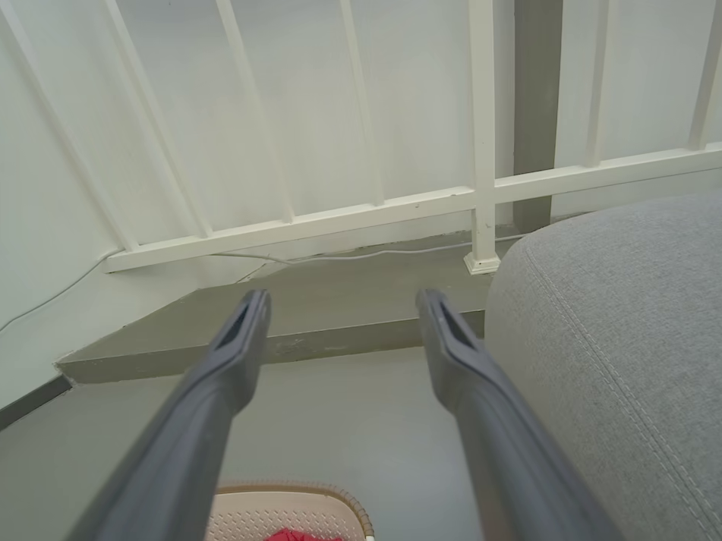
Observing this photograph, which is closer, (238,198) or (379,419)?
(379,419)

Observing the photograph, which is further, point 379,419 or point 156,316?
point 156,316

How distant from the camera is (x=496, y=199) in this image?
0.734m

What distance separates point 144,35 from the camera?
0.782m

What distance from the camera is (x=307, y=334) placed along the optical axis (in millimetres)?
744

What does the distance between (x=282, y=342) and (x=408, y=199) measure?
1.277 ft

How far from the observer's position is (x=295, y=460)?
0.587 meters

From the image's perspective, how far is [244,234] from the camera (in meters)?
0.777

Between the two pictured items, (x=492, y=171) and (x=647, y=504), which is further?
(x=492, y=171)

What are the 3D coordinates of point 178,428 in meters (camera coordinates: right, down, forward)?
(-0.033, 0.029, 0.064)

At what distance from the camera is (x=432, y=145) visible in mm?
930

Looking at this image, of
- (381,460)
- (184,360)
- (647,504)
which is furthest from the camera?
(184,360)

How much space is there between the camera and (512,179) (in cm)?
73.3

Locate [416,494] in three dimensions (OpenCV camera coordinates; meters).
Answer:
(0.077, 0.310, 0.515)

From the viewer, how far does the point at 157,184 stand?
0.856m

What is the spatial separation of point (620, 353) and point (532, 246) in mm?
172

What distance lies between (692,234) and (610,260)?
6.6 cm

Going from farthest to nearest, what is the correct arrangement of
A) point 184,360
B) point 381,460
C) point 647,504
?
point 184,360
point 381,460
point 647,504

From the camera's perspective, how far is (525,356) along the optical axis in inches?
14.08

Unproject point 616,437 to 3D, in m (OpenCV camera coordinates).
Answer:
(0.159, 0.105, 0.240)

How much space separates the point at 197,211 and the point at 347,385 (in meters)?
0.475

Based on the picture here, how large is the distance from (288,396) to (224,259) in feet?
1.534

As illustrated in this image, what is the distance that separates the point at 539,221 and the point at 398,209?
0.407 metres
